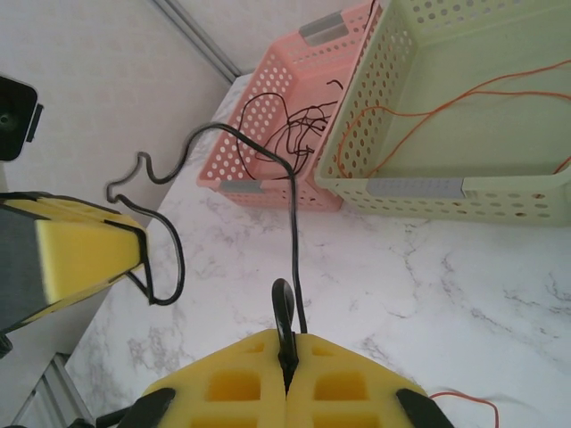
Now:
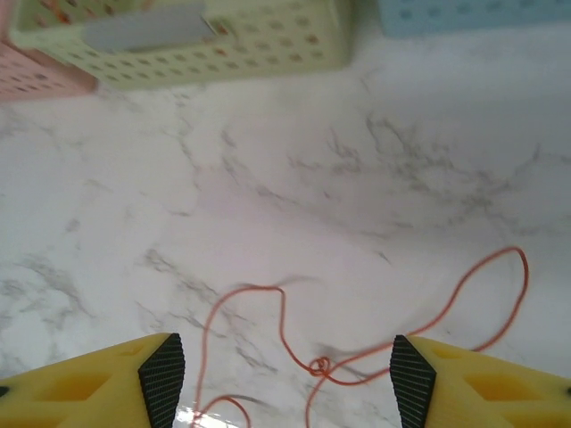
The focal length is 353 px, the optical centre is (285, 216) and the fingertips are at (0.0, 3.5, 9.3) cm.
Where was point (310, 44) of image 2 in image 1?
[540, 209]
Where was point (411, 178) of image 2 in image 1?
out of view
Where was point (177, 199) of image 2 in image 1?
[397, 303]
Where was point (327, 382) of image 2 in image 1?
out of view
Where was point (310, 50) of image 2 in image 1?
[538, 212]
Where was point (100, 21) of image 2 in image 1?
[380, 179]
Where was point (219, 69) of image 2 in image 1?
[449, 212]
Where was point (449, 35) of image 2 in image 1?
out of view
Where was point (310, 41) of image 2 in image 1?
[540, 207]
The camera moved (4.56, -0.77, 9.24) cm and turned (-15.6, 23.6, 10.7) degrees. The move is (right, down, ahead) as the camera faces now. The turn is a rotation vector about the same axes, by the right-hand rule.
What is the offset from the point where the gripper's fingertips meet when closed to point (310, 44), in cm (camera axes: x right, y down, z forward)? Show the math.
Match in image 1: (540, 209)
Lens distortion: small
Without the rotation = (540, 209) rotated by (15.6, -23.6, -10.7) degrees = (356, 89)
Shift in x = 356 - 310 = 46 px
Pixels from centre = 356 - 285 = 71 px
Depth = (focal length * move right - pixels from centre * move ahead) / shift = (353 * 4.56 - 71 * 9.24) / 46 = (1609.68 - 656.04) / 46 = 953.64 / 46 = 20.7 cm
Right of the camera = (x - centre x) * depth / focal length = (310 - 285) * 20.7 / 353 = 1.5 cm
Down from the camera = (y - centre y) * depth / focal length = (44 - 216) * 20.7 / 353 = -10.1 cm
From the fingertips = (right, down, depth) - fingertips = (1.5, -10.1, 20.7) - (0.0, 3.5, 9.3) = (1.5, -13.6, 11.4) cm
If I closed now, would that point be between the fingertips? no
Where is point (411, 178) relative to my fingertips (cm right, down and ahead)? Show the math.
Match in image 1: out of view, so can't triangulate
Estimated depth ~ 20.5 cm
Right of the camera = (x - centre x) * depth / focal length = (411 - 285) * 20.5 / 353 = 7.3 cm
Down from the camera = (y - centre y) * depth / focal length = (178 - 216) * 20.5 / 353 = -2.2 cm
From the fingertips = (right, down, depth) - fingertips = (7.3, -2.2, 20.5) - (0.0, 3.5, 9.3) = (7.3, -5.7, 11.2) cm
If I closed now, would that point be between the fingertips? no
